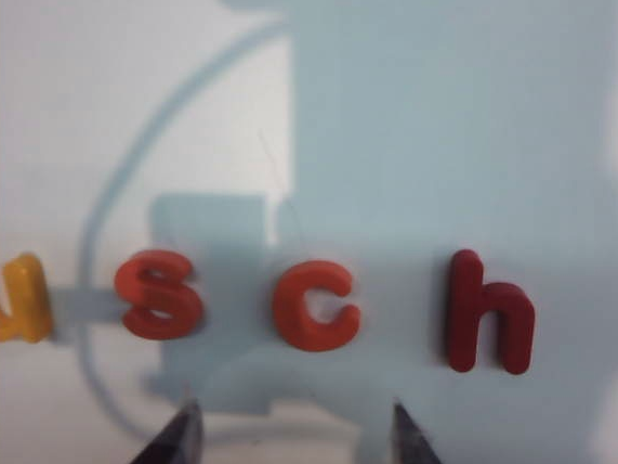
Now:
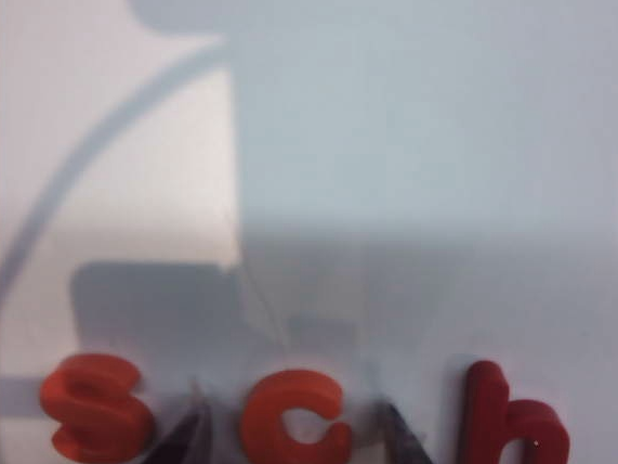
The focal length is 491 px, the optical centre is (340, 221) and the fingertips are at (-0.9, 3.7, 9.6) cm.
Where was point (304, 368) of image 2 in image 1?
[323, 259]
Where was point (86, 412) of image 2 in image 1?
[150, 294]
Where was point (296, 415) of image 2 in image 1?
[316, 294]
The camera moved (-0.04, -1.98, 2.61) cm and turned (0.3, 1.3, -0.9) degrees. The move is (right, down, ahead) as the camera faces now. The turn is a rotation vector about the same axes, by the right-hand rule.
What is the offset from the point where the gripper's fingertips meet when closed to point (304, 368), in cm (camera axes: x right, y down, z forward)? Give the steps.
Same point in image 1: (323, 259)
Lens distortion: small
Corrected for the turn = (323, 259) rotated by (-0.3, -1.3, 0.9) degrees = (311, 261)
Disparity in y = 261 - 368 = -107 px
Pixels from centre = 261 - 221 = 40 px
Depth = (focal length * move down - pixels from centre * move ahead) / disparity = (491 * (-1.98) - 40 * 2.61) / (-107) = (-972.18 - 104.4) / (-107) = -1076.58 / (-107) = 10.1 cm
Right of the camera = (x - centre x) * depth / focal length = (304 - 340) * 10.1 / 491 = -0.7 cm
Down from the camera = (y - centre y) * depth / focal length = (368 - 221) * 10.1 / 491 = 3.0 cm
Offset = (right, down, depth) - fingertips = (-0.7, 3.0, 10.1) - (-0.9, 3.7, 9.6) = (0.2, -0.7, 0.5) cm
Between the fingers? maybe
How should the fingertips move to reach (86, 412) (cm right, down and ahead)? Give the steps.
Same point in image 1: (150, 294)
Lens distortion: small
Corrected for the turn = (150, 294) rotated by (-0.3, -1.3, 0.9) degrees = (136, 294)
Disparity in y = 294 - 412 = -118 px
Pixels from centre = 294 - 221 = 73 px
Depth = (focal length * move down - pixels from centre * move ahead) / disparity = (491 * (-1.98) - 73 * 2.61) / (-118) = (-972.18 - 190.53) / (-118) = -1162.71 / (-118) = 9.9 cm
Right of the camera = (x - centre x) * depth / focal length = (86 - 340) * 9.9 / 491 = -5.1 cm
Down from the camera = (y - centre y) * depth / focal length = (412 - 221) * 9.9 / 491 = 3.9 cm
Offset = (right, down, depth) - fingertips = (-5.1, 3.9, 9.9) - (-0.9, 3.7, 9.6) = (-4.2, 0.2, 0.3) cm
Between the fingers? maybe
